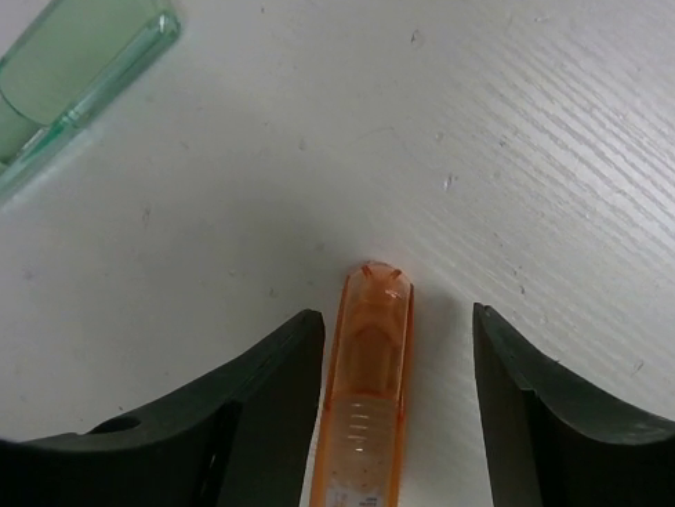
[request] Am I to the right of the green highlighter near (108,24), meaning I should slide left? (yes/no)
[reply] yes
[request] Give me the side offset to the orange highlighter near (354,493), measured from the fingertips. I need it in millimetres.
[reply] left: 13
[request] Approach-axis distance from fingertips to the green highlighter near (108,24), please. I need it in millimetres. Just the number.
[reply] 51
